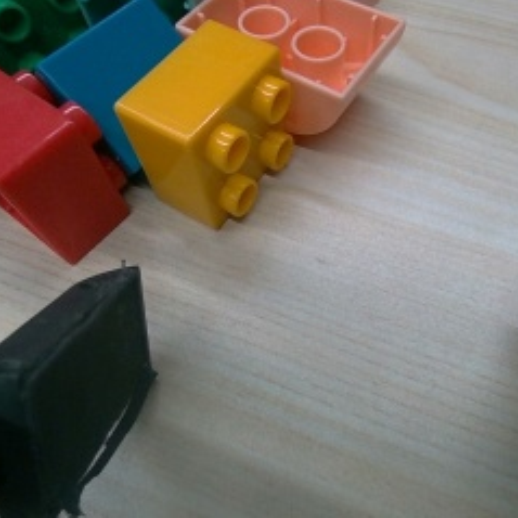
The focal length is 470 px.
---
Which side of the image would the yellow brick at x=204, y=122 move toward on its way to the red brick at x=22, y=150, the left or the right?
Left.

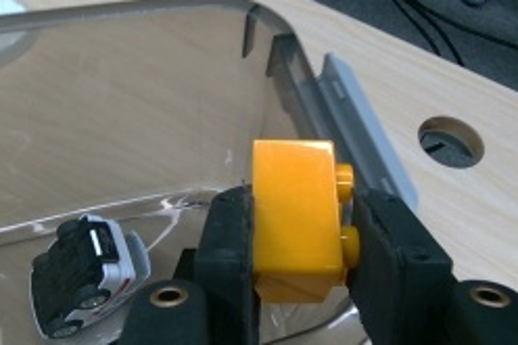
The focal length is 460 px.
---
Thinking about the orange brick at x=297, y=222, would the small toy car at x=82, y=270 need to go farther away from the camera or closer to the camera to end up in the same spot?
Closer.

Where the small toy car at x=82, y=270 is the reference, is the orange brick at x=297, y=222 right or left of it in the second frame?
Right.

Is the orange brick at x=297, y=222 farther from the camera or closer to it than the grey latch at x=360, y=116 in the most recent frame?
Closer.

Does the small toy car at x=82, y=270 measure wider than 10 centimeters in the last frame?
No.

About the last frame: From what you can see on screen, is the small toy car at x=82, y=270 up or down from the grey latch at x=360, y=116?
Down.

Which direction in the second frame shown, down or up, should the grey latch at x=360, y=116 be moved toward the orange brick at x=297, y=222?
Down.

